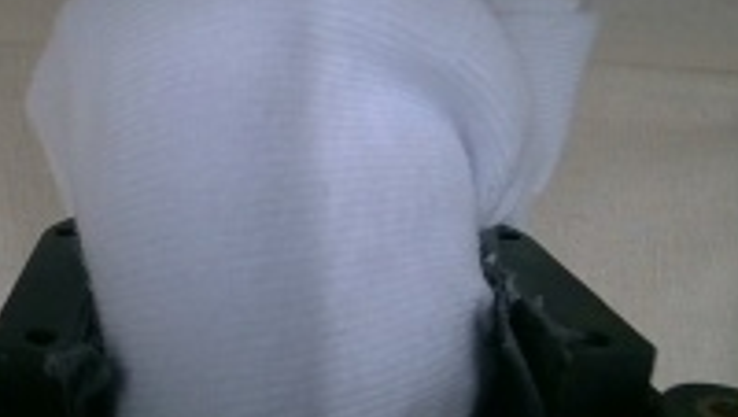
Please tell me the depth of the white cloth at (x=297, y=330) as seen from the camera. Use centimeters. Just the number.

7.8

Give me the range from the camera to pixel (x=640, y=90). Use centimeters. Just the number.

16.1

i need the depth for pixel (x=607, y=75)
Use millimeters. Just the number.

160

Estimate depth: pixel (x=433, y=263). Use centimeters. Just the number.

8.6

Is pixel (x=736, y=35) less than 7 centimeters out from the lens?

No.

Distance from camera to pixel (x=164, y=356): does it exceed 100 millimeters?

No.

